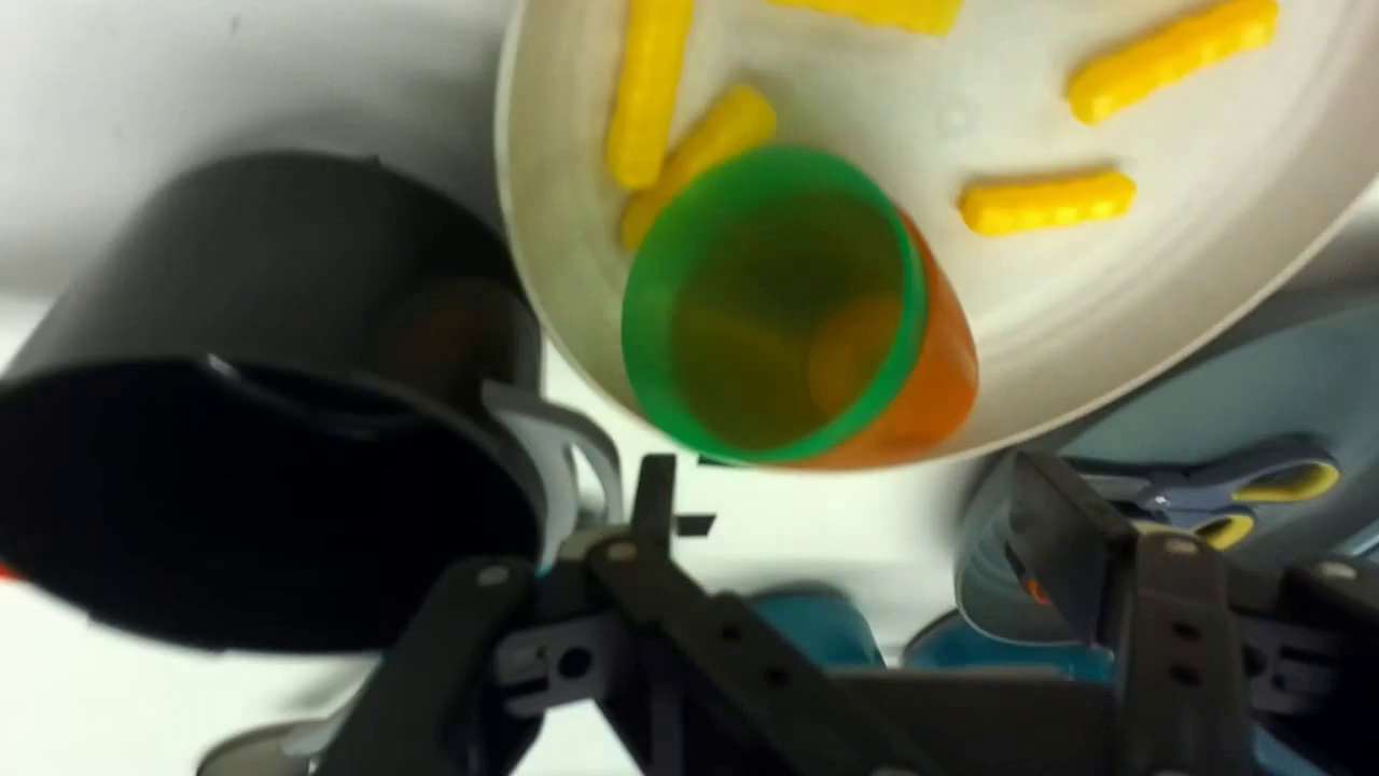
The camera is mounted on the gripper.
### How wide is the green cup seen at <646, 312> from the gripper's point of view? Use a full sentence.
The estimated width of the green cup seen at <646, 312> is 7 cm.

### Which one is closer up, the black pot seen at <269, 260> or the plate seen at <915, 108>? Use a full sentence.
For the black pot seen at <269, 260> versus the plate seen at <915, 108>, closer to the camera is the black pot.

